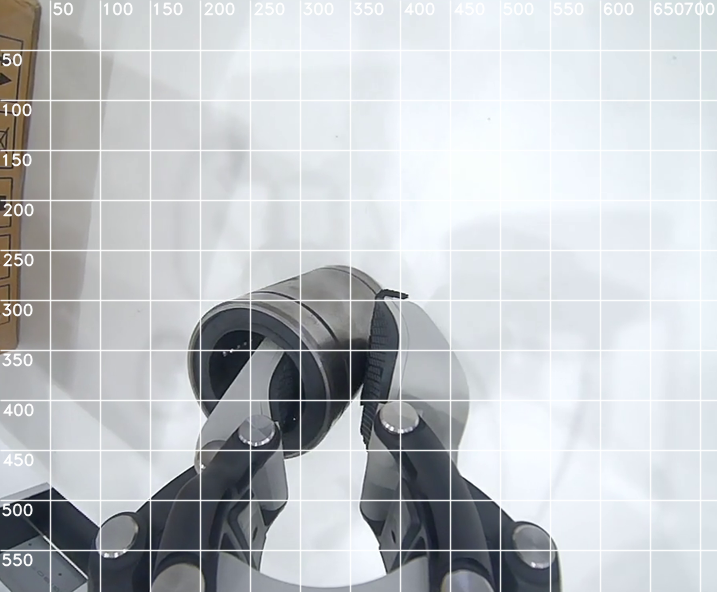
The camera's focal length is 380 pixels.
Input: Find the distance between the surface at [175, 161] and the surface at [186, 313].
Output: Approx. 7.9 cm
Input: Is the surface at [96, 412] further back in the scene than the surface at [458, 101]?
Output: Yep
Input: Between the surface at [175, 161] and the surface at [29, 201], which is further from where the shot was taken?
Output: The surface at [29, 201]
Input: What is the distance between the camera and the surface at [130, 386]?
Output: Approx. 23.9 cm
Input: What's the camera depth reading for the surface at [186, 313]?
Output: Approx. 20.8 cm
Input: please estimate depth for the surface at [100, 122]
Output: Approx. 19.4 cm
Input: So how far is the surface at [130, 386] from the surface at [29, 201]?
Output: Approx. 13.3 cm
